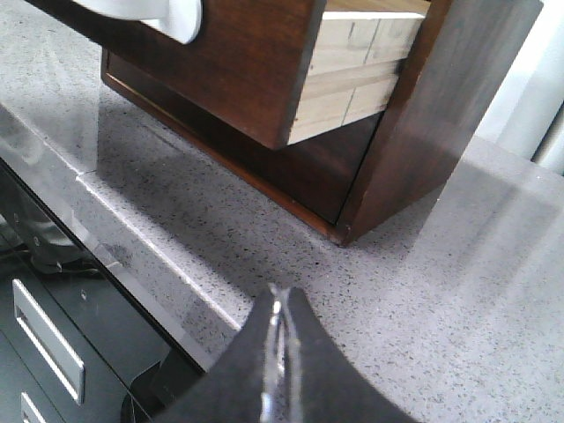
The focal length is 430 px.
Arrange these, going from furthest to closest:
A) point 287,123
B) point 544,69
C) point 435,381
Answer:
point 544,69 → point 435,381 → point 287,123

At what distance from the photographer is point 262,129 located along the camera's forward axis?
7.89 inches

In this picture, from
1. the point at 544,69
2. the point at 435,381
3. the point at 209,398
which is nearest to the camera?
the point at 209,398

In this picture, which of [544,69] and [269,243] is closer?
[269,243]

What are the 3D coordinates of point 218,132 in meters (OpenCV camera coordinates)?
(-0.061, -0.064, 0.393)

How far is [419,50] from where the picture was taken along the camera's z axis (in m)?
0.271

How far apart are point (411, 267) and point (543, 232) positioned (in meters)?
0.229

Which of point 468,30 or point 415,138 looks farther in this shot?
point 415,138

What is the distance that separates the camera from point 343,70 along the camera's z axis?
217mm

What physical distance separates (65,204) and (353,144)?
9.45 inches

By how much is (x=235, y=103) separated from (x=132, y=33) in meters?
0.085

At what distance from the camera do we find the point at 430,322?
0.302 meters

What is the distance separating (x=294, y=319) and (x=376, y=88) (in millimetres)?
201

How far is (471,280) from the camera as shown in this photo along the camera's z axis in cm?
36.1

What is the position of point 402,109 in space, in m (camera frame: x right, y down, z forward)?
(0.078, -0.061, 0.287)

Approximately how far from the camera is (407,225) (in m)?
0.412

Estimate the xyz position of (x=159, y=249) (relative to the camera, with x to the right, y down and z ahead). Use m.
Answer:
(-0.085, 0.032, 0.291)

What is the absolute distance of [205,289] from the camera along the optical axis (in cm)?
27.2

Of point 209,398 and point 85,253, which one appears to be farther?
point 85,253

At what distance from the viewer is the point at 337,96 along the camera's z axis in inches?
8.82

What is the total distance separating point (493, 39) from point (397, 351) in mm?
256

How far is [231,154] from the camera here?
1.289ft

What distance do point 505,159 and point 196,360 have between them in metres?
0.582
